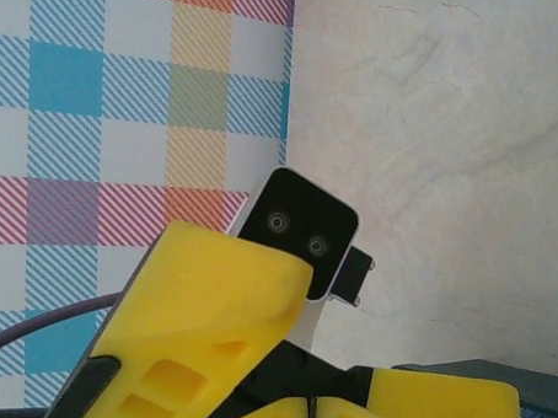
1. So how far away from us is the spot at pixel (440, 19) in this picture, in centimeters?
41.0 centimeters
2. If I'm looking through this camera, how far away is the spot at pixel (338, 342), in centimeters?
53.7 centimeters
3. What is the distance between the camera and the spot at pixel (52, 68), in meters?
0.652 meters
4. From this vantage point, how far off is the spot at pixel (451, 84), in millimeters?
392 millimeters
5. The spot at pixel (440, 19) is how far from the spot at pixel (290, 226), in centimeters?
31.2 centimeters
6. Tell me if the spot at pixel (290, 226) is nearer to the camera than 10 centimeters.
Nope
